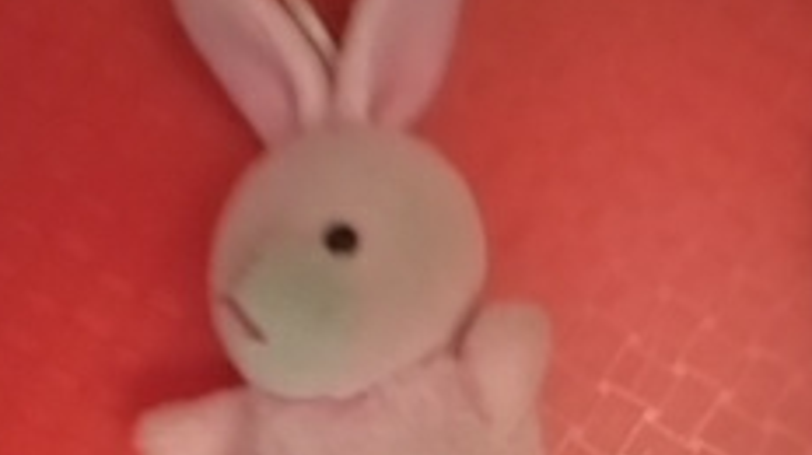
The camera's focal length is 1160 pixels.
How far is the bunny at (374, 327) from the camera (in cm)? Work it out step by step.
Actual size: about 4.0 cm
Edge pixels: (215, 327), (547, 327)
Apparent size = 547 - 215 = 332 px
Distance from the camera = focal length * actual size / apparent size = 1160 * 4.0 / 332 = 14.0 cm
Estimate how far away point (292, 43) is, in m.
0.147
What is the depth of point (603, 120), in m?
0.163
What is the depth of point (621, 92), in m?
0.163
